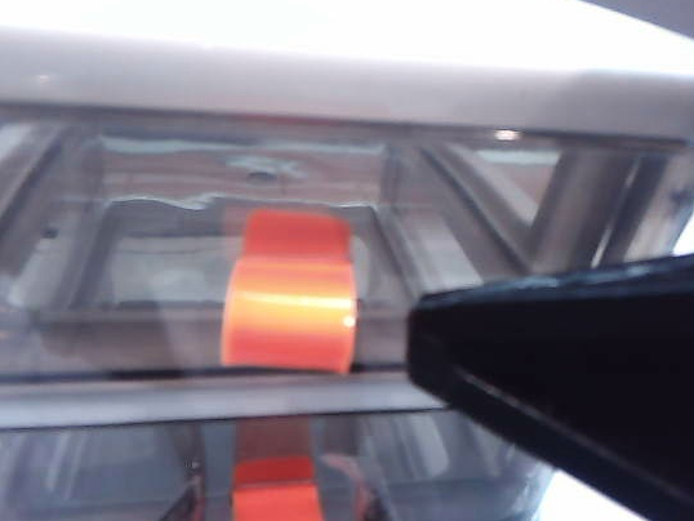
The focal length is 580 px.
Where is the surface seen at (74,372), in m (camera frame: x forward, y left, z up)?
(0.093, 0.044, -0.018)

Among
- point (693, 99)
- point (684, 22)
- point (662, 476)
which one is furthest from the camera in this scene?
point (684, 22)

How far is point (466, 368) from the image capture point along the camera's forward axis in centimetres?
8.1

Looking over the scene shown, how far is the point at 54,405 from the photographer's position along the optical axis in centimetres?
9.3

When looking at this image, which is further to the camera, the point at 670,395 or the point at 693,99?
the point at 693,99

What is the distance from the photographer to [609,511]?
211mm

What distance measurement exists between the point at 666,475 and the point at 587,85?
0.05 meters

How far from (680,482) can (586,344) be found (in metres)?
0.02

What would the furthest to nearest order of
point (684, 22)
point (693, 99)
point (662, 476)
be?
point (684, 22) → point (693, 99) → point (662, 476)

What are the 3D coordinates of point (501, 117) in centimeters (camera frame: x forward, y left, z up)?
(8.4, -2.2, 2.0)

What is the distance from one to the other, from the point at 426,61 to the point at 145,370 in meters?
0.06

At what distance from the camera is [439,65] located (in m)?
0.08

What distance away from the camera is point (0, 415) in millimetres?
92

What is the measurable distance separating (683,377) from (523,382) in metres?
0.02

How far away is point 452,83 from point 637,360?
0.04 m

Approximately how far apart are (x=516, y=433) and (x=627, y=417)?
1.3 cm

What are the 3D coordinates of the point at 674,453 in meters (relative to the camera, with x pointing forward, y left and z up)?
(0.064, -0.035, -0.021)

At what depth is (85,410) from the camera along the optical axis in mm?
93

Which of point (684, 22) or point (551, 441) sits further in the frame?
point (684, 22)

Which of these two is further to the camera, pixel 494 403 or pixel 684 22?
pixel 684 22

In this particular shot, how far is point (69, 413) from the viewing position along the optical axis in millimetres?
93

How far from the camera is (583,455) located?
0.07m

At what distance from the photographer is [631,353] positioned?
0.07 meters
